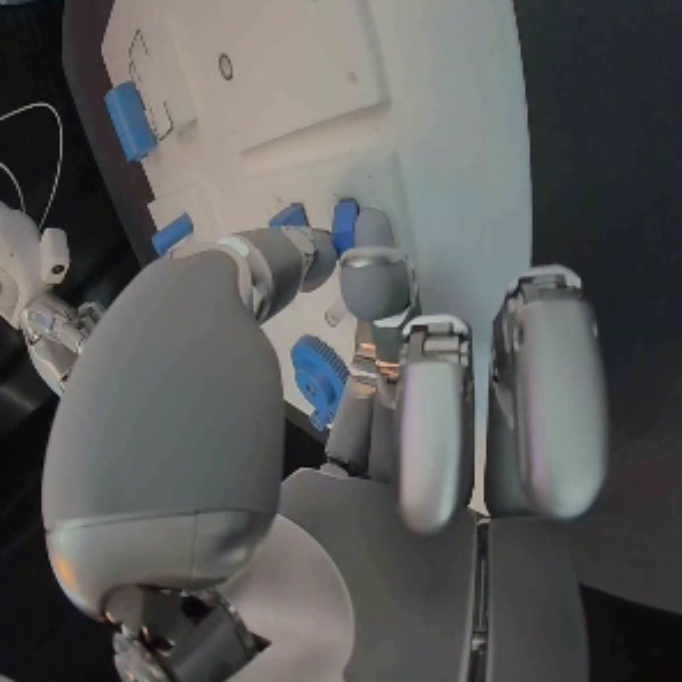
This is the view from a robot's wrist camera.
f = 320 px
Relative to the camera, point (x=312, y=169) sits at a depth of 14 centimeters.
The camera sees point (x=487, y=296) at a depth of 13 centimeters.
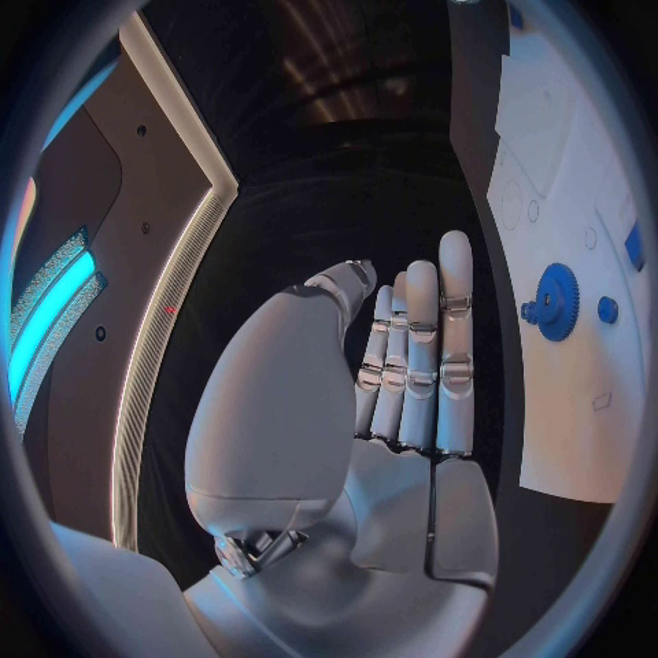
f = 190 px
Relative to the camera, point (x=177, y=309) sits at a depth of 108 centimeters.
The camera sees point (x=379, y=139) at a depth of 99 centimeters.
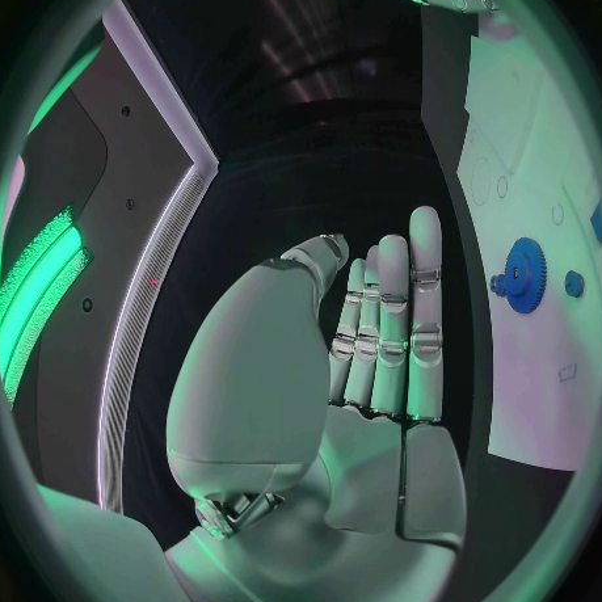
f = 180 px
Relative to the camera, point (x=332, y=193) sits at a depth of 80 centimeters.
The camera sees point (x=398, y=116) at a depth of 84 centimeters.
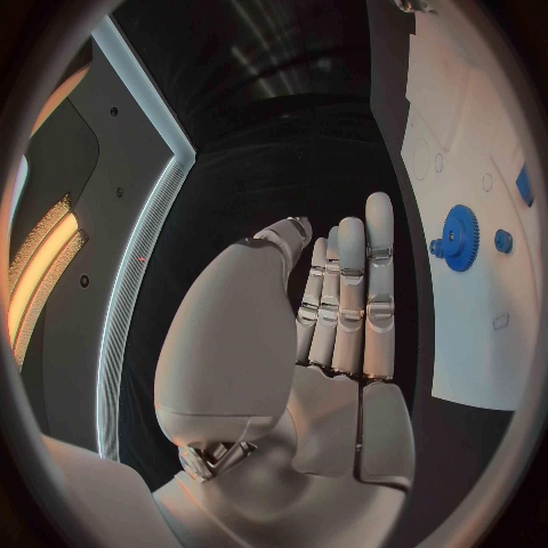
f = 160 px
Relative to the camera, point (x=184, y=168) sits at a depth of 130 centimeters.
The camera sees point (x=244, y=112) at a depth of 108 centimeters.
